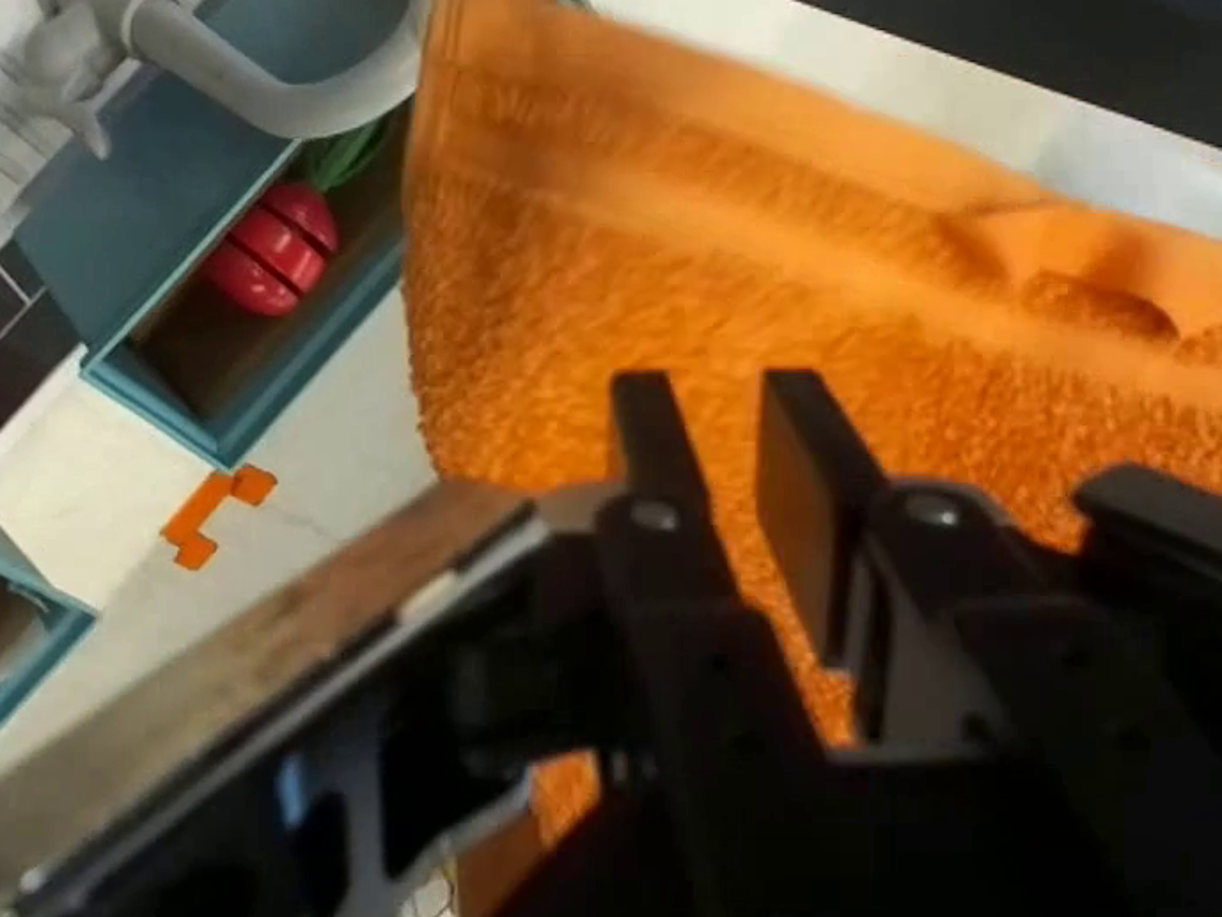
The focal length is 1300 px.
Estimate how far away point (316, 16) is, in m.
0.561
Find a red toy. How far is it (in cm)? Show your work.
Location: (265, 266)
Endpoints: (233, 302), (322, 199)
Apparent span = √((322 − 233)² + (302 − 199)²) = 136 px
Actual span ≈ 6.1 cm
Distance from the camera = focal length × actual span / apparent span = 1300 × 6.1 / 136 = 58.3 cm
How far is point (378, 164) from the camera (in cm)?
61.4
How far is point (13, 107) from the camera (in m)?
0.604
